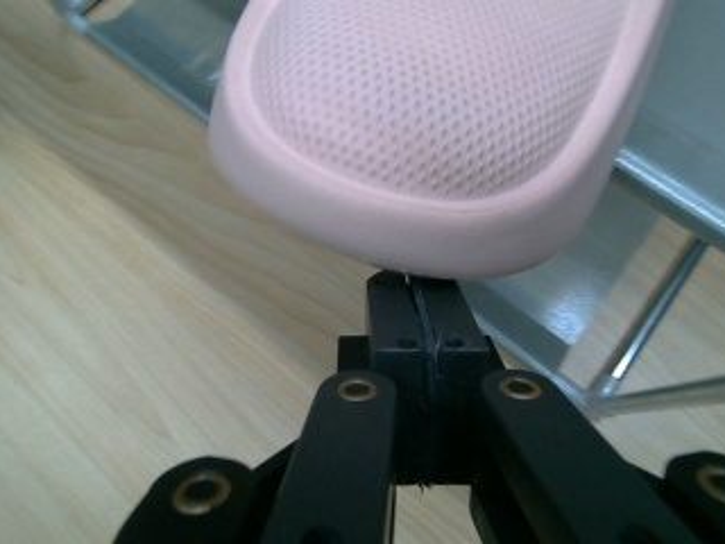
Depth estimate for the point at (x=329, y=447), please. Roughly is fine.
about 60 mm

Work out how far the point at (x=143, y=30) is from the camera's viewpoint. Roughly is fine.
about 388 mm

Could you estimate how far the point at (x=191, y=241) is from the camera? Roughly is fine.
about 329 mm

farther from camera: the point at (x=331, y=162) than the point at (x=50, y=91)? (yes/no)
no

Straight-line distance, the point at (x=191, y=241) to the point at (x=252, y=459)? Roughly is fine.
about 145 mm

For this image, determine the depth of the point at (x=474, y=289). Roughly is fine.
about 312 mm

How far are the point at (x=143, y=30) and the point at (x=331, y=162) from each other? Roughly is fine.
about 379 mm

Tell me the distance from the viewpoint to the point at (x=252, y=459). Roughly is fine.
about 284 mm

